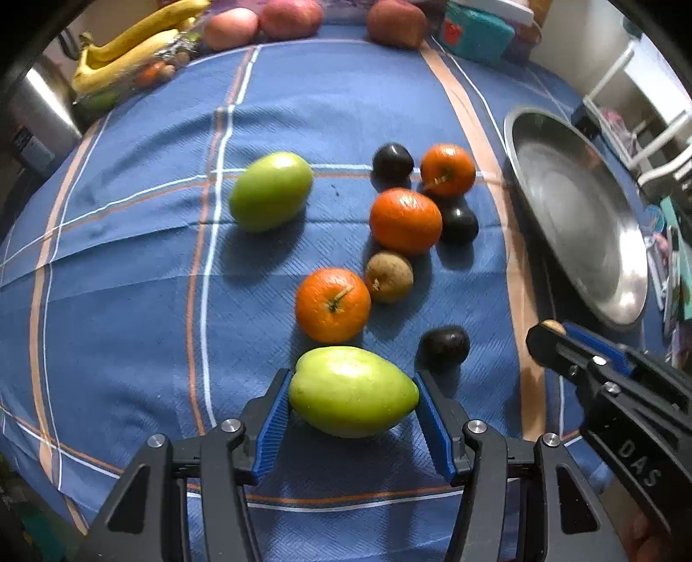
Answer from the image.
how far away is point (x=494, y=146) from the camera in this shot
Roughly is fine.
=> 0.18 m
Distance of the blue cloth @ (x=129, y=302) from the lens? Roughly is fine.
=> 0.14 m
which one closer to camera, the green fruit @ (x=353, y=391) or point (x=237, y=513)?
=> point (x=237, y=513)
how far away is the blue cloth @ (x=129, y=302) from the green fruit @ (x=353, y=391)
Roughly is fine.
=> 0.16 m
From this vantage point, how far off is point (x=163, y=260)? Roughly is fine.
=> 0.14 m
How far is point (x=163, y=260) from point (x=237, y=513)? Roughly is fine.
=> 0.16 m
From this vantage point, how far off is point (x=235, y=358)? Roughly is fine.
=> 0.14 m
